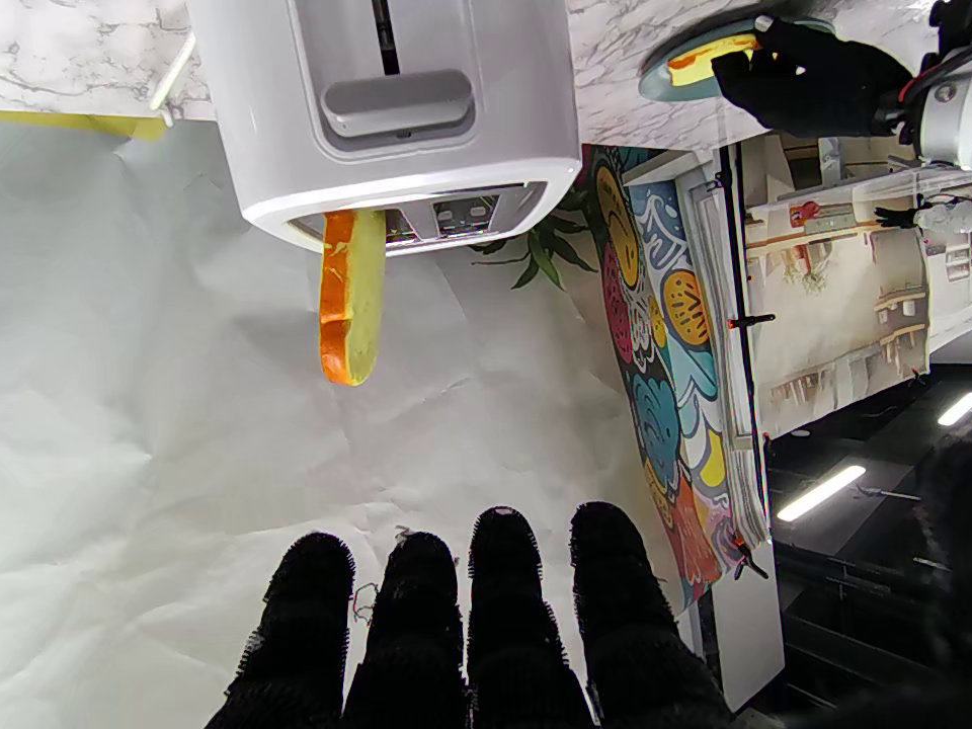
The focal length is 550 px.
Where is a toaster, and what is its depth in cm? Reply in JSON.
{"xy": [390, 110], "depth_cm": 17.0}
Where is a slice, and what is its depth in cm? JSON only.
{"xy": [352, 295], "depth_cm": 24.5}
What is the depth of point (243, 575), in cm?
75.5
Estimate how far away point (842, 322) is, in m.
2.89
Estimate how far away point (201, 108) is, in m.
0.49
